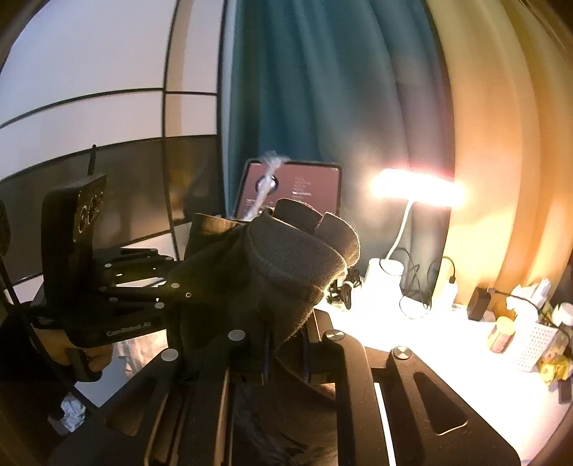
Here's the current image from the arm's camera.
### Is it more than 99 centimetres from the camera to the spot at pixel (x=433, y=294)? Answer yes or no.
no

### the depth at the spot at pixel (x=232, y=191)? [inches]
The distance from the camera to the spot at pixel (x=232, y=191) is 23.3 inches.

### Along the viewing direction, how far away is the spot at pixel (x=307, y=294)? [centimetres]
The spot at pixel (x=307, y=294) is at a depth of 7.9 centimetres.

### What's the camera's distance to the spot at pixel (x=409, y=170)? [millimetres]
The distance from the camera to the spot at pixel (x=409, y=170) is 377 millimetres.

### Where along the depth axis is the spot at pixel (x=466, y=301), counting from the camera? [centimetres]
In this image, the depth of the spot at pixel (x=466, y=301) is roughly 36.0 centimetres.

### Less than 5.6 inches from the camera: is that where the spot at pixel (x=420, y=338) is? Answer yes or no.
no

